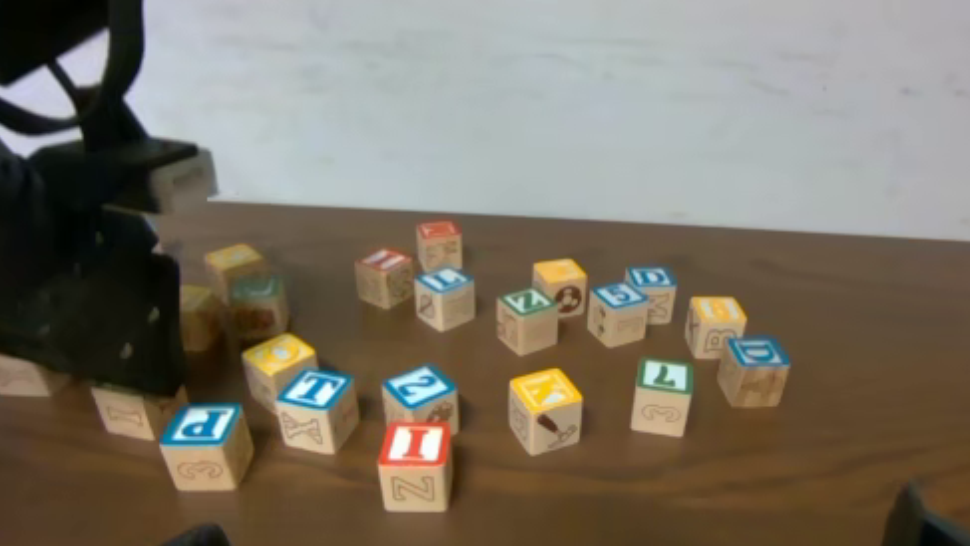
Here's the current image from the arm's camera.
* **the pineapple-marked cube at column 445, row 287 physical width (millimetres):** 39
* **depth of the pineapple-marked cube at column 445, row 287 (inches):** 16.7
